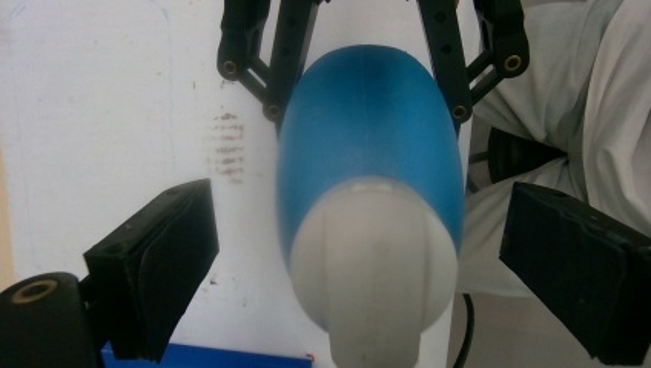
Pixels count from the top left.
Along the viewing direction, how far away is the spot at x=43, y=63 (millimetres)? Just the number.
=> 348
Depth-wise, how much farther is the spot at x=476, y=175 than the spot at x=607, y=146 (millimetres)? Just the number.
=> 419
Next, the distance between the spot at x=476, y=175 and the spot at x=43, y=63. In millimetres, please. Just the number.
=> 808
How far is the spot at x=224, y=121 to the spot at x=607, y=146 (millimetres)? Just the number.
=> 430
